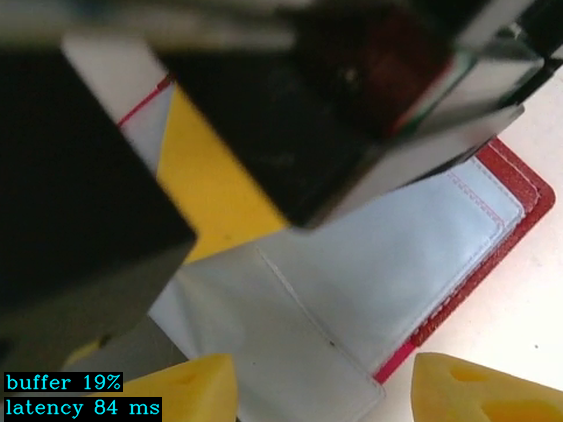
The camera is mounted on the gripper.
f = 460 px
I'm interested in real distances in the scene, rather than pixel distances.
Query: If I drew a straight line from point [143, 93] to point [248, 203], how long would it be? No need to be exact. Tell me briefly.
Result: It's about 6 cm.
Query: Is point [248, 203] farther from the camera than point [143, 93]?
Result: No.
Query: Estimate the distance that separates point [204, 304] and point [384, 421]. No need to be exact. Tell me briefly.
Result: Just about 6 cm.
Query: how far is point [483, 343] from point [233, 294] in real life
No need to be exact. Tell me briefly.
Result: Roughly 7 cm in a straight line.
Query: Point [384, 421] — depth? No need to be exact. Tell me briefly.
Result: That's 12 cm.
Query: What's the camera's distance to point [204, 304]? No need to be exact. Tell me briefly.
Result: About 13 cm from the camera.
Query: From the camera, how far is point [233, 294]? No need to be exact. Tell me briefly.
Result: Maybe 13 cm.
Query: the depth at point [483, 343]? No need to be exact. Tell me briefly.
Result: About 12 cm from the camera.
